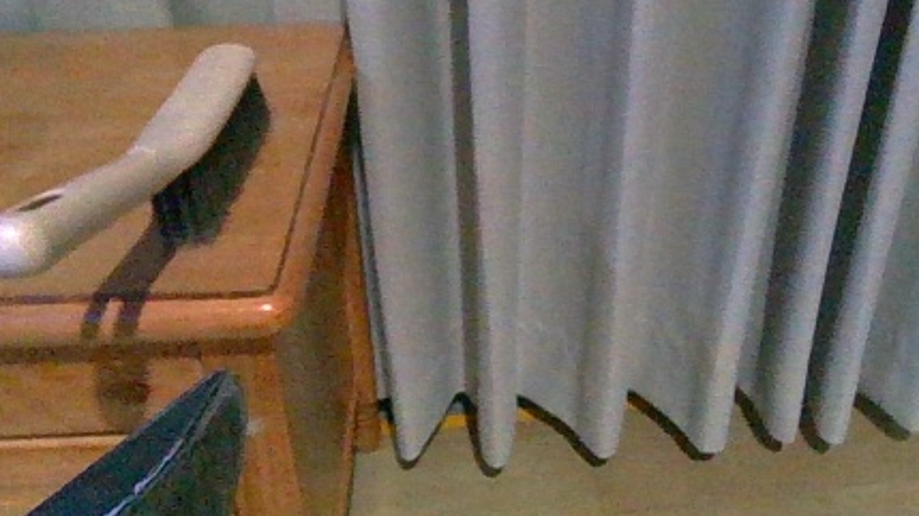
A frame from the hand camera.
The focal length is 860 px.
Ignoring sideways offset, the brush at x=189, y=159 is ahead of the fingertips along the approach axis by 31.1 centimeters.
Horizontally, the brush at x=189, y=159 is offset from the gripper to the left.
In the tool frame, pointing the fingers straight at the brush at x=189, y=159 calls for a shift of 17.5 centimeters left and 12.4 centimeters down.
